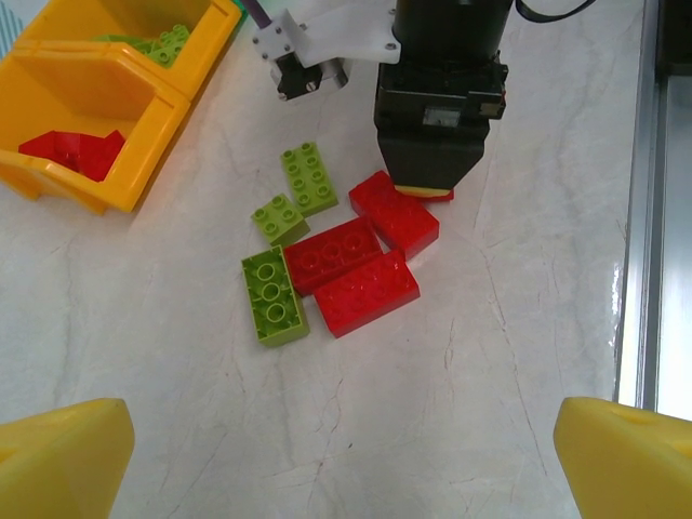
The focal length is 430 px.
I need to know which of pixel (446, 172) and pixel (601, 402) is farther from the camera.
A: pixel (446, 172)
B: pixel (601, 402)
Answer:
A: pixel (446, 172)
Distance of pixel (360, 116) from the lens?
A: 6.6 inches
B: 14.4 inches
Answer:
B: 14.4 inches
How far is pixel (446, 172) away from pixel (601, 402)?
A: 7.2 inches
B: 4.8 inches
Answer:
A: 7.2 inches
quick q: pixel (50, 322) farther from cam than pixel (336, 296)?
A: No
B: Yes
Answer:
B: Yes
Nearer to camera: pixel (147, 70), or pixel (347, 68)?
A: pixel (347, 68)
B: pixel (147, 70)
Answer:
A: pixel (347, 68)
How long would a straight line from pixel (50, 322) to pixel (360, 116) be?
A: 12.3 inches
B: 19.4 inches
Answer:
A: 12.3 inches
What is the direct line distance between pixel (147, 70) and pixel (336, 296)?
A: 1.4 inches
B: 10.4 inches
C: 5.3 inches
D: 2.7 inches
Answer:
B: 10.4 inches
